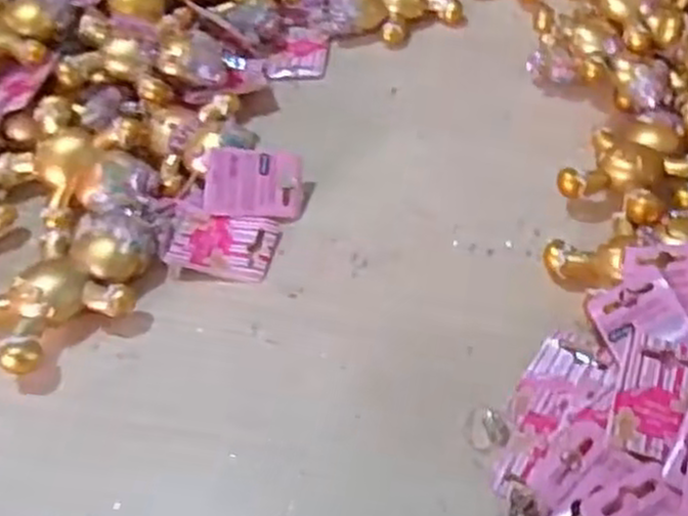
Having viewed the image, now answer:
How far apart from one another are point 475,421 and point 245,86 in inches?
12.56

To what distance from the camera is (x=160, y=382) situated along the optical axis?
475 millimetres

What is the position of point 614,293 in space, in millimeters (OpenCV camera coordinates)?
(154, 21, 424)

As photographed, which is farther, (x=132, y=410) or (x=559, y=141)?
(x=559, y=141)

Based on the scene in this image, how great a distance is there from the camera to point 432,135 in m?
0.586

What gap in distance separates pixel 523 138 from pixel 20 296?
344mm

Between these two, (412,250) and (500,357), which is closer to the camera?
(500,357)

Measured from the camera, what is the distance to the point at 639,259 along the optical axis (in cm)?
43.4

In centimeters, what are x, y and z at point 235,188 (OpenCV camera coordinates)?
(-6.9, -4.8, 54.3)

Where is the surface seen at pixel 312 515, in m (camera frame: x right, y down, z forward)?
(-0.013, 0.129, 0.413)

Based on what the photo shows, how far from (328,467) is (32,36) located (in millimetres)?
411

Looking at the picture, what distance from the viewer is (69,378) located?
49.0 centimetres

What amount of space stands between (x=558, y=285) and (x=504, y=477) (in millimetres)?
131

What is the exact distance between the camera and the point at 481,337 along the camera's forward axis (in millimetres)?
460

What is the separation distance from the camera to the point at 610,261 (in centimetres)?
45.4

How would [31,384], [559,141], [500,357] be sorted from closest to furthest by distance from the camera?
[500,357] < [31,384] < [559,141]

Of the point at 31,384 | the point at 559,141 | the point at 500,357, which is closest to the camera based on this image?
the point at 500,357

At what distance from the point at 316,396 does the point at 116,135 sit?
24.5cm

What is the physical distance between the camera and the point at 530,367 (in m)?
0.434

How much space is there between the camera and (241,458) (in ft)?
1.433

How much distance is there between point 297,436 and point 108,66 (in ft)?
1.078

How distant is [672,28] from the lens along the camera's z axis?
490 millimetres

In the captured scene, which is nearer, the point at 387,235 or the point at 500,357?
the point at 500,357
